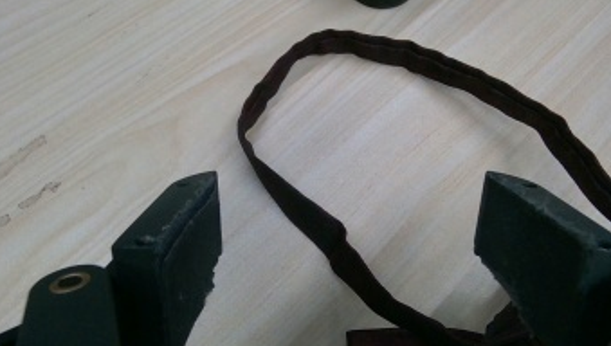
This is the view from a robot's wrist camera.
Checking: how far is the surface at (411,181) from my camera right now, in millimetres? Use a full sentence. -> In camera coordinates, the surface at (411,181) has a depth of 165 mm.
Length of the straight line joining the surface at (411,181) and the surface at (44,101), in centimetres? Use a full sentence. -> The surface at (411,181) and the surface at (44,101) sit about 17.8 cm from each other.
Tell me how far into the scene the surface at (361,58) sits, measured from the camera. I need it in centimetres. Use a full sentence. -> The range from the camera to the surface at (361,58) is 19.4 cm.
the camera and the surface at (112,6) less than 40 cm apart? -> yes
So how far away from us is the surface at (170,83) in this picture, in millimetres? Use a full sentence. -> The range from the camera to the surface at (170,83) is 193 mm.
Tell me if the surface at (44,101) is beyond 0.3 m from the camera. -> no
